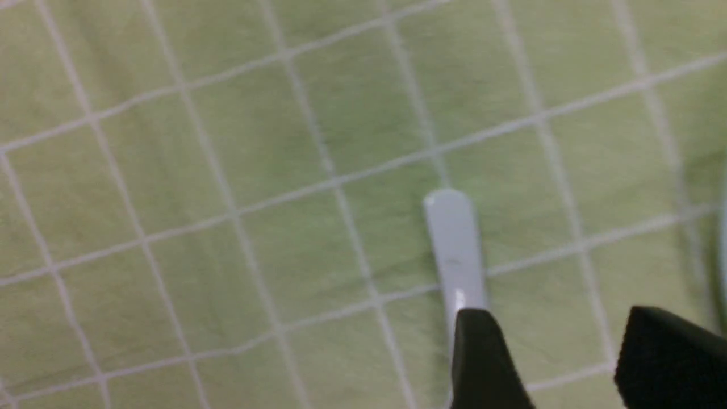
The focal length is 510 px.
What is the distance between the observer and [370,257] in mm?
183

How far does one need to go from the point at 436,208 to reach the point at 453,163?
17 mm

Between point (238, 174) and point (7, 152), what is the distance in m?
0.09

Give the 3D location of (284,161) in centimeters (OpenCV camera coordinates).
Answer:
(-2.8, -1.6, 18.1)

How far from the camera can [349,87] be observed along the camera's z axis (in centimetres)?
17.8

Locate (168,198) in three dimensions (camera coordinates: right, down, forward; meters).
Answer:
(-0.072, -0.004, 0.191)

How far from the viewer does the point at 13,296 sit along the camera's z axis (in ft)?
0.65

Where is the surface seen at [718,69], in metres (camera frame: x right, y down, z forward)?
(0.121, -0.047, 0.175)

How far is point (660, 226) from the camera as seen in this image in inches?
7.02

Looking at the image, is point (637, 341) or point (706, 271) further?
point (706, 271)

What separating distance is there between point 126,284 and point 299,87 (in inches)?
3.88

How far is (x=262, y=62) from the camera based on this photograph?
177mm

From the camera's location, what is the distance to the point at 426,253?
7.17 inches

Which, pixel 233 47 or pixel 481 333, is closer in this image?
pixel 481 333

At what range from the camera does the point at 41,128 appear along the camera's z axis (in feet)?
0.62

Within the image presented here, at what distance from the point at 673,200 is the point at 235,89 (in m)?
0.16

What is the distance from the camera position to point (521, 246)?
0.18m

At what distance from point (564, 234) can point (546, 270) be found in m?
0.01

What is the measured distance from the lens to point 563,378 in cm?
18.4

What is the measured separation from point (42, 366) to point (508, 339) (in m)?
0.18
